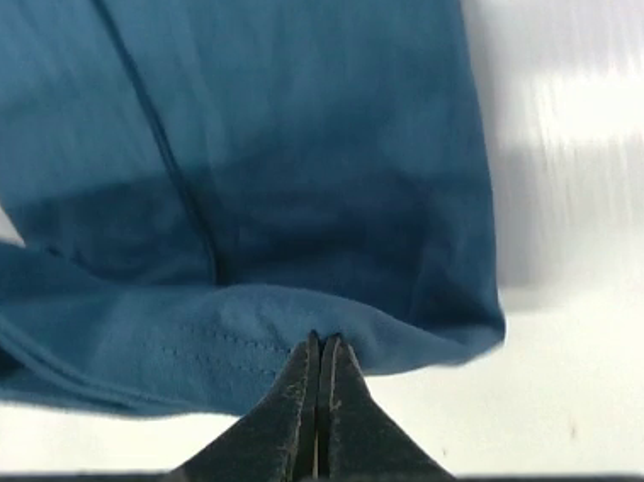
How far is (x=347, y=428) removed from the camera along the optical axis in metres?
0.09

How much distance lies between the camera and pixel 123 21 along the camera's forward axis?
248mm

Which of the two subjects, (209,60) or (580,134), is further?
(209,60)

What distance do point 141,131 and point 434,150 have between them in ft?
0.39

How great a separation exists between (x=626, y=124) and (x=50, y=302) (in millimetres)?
203

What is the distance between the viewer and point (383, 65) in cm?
21.3

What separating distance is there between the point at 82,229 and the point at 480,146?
189 millimetres

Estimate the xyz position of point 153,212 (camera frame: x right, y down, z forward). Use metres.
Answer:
(-0.071, -0.012, 0.286)

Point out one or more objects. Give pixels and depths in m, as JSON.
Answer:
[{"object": "t-shirt", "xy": [264, 61], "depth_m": 0.230}]

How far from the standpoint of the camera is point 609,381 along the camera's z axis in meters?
0.24

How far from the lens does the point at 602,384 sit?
0.24 metres

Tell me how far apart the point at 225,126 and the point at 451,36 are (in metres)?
0.09

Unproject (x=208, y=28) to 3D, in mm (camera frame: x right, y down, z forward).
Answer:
(-39, -73, 234)

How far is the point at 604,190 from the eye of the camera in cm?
20.9

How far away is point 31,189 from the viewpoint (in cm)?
31.6

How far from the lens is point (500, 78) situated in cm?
20.7

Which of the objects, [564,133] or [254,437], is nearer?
[254,437]

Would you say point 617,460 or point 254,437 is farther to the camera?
point 617,460
